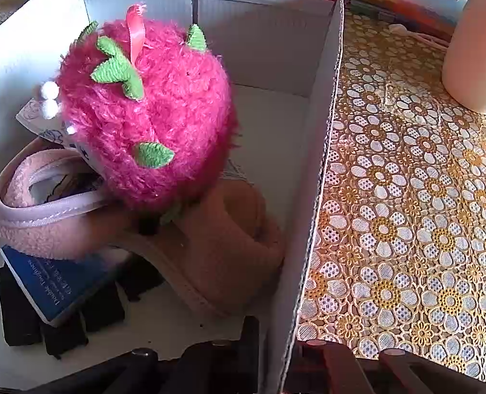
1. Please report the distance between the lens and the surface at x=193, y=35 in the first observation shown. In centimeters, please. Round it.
14
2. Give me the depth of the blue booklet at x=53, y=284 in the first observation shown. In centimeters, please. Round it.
16
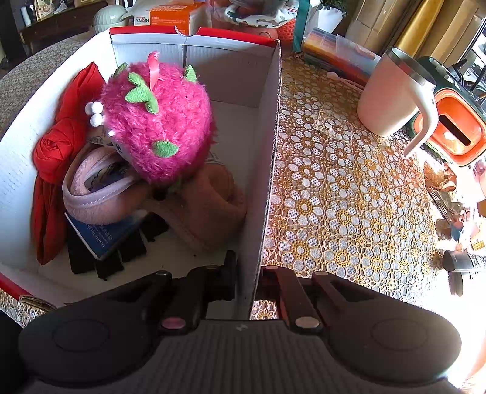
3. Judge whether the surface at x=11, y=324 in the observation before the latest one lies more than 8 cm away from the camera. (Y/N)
Y
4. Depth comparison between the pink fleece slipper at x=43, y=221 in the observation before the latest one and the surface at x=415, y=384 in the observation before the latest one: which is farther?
pink fleece slipper at x=43, y=221 in the observation before the latest one
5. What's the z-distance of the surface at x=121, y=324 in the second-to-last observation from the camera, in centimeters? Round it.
18
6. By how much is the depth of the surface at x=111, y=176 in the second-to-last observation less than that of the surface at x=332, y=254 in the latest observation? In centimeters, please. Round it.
8
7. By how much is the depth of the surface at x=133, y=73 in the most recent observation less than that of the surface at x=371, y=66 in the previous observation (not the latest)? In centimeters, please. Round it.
22
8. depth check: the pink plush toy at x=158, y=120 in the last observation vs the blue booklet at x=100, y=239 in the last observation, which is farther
blue booklet
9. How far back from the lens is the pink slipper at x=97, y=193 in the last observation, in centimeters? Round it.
13
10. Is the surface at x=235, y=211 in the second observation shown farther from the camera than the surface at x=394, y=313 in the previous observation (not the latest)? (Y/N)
N
